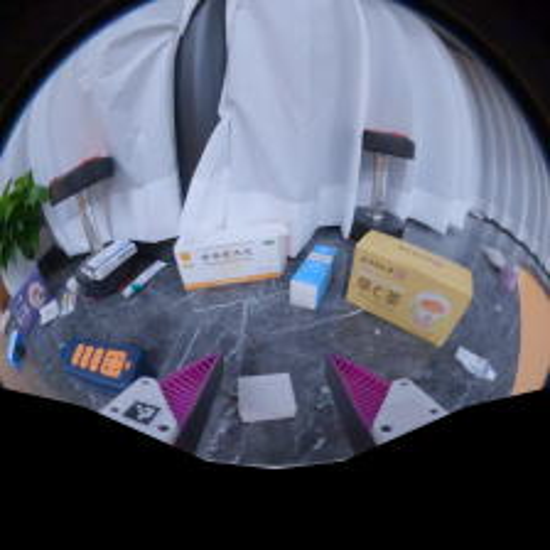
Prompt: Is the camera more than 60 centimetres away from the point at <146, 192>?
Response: no

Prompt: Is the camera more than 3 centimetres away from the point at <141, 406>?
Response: yes

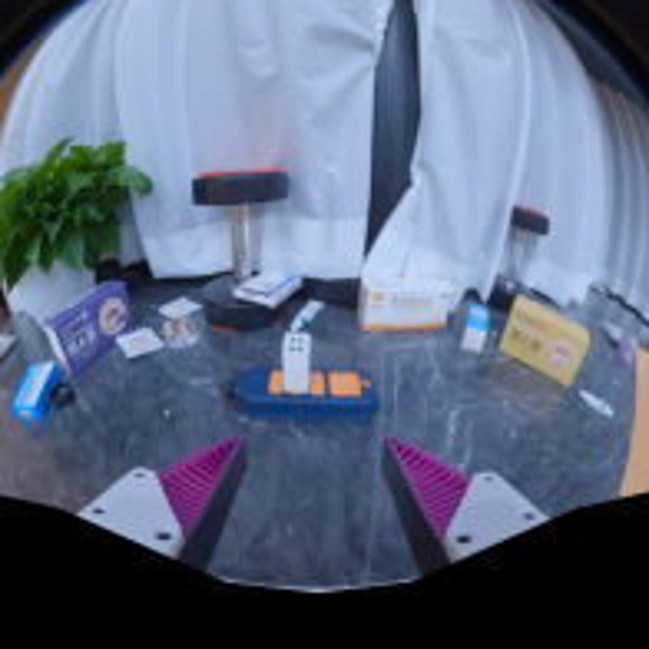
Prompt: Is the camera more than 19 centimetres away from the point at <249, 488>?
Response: yes

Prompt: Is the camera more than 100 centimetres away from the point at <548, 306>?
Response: no

